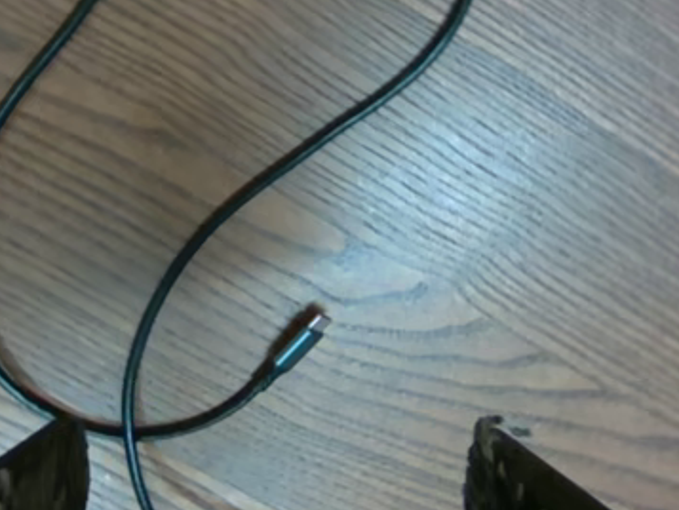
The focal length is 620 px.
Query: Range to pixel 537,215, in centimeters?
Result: 25.9 centimeters
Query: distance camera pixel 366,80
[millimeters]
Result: 240 millimeters
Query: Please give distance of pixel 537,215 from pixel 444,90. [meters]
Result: 0.064 meters
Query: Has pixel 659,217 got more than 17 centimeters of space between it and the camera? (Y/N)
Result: Y
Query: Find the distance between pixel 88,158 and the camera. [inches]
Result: 9.2 inches
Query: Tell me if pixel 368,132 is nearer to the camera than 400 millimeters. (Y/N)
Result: Y
